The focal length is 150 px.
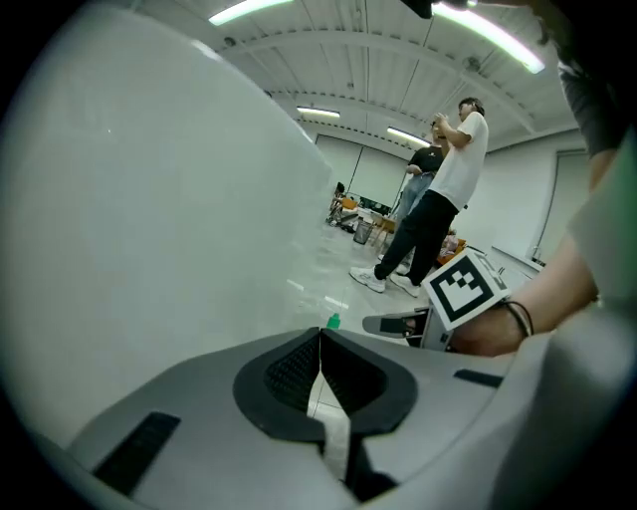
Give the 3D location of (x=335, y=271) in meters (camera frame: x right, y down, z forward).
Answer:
(0.141, 0.126, 1.153)

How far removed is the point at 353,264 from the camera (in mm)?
1393

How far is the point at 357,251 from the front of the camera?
1.787m

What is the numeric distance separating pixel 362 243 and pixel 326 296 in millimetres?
1562

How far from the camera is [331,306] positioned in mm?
775

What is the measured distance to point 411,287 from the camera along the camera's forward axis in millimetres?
1157

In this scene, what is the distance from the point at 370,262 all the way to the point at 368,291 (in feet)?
2.081

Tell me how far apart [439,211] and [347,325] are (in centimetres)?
93.3

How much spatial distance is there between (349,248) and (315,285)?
1020 mm

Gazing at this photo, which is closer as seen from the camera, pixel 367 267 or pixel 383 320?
pixel 383 320

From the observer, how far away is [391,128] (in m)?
2.905

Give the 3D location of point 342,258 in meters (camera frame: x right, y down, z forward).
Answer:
(0.242, 0.032, 1.435)

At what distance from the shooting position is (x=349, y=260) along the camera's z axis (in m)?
1.445

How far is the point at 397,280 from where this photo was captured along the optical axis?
1.240 metres

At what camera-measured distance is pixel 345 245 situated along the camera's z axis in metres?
1.874

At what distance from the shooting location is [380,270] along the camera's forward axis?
1034 millimetres

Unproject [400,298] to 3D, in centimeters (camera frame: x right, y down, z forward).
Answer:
(64.4, 33.6, 106.1)

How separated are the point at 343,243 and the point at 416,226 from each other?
1.057 metres

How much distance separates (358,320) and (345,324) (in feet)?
0.299
